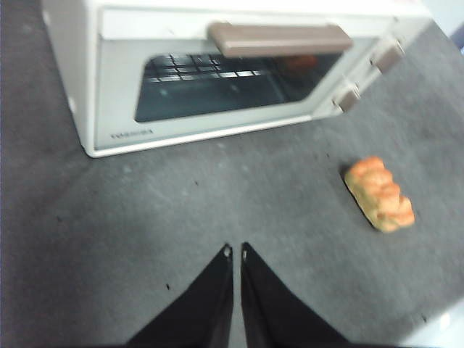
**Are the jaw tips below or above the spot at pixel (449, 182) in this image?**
Below.

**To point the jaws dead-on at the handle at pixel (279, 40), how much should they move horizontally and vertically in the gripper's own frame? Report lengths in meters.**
0.032 meters to the right / 0.079 meters up.

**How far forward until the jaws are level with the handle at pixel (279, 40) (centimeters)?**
15.5 centimeters.

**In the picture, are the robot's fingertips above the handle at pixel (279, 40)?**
No.

